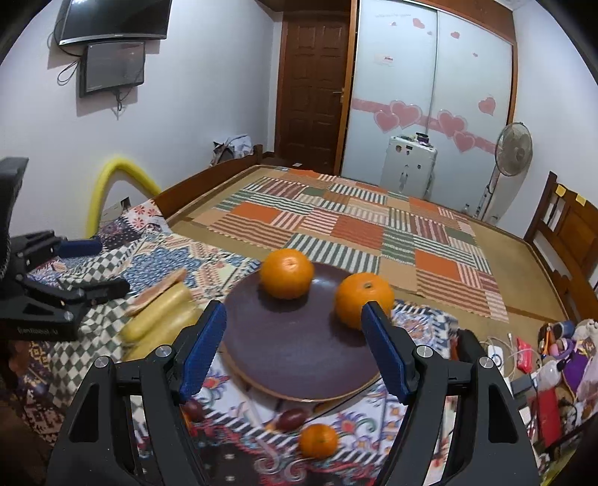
Seen from the camera, of the point at (412, 101) and the dark purple plate at (299, 351) the further one is the point at (412, 101).
The distance between the lens and the point at (357, 68) is 1.463 m.
Of the two, the point at (225, 96) and the point at (237, 340), the one nearest the camera is the point at (237, 340).
The camera's distance to the point at (353, 248) comes out to 0.719 m.
The range from the camera to the point at (399, 68) is 1.323 m.
The camera's distance to the point at (379, 251) comes out to 0.716 m.
